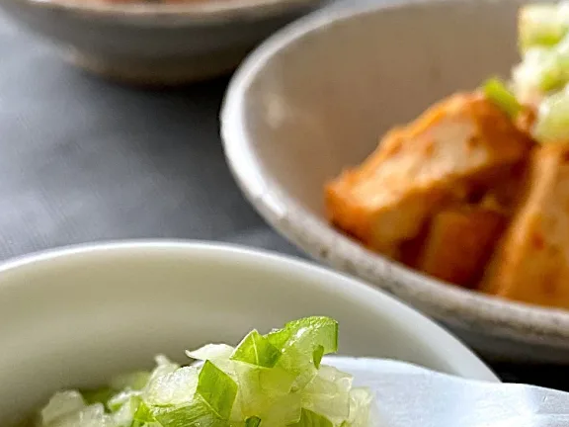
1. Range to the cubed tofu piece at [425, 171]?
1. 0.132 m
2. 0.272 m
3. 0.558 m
2. 0.272 m
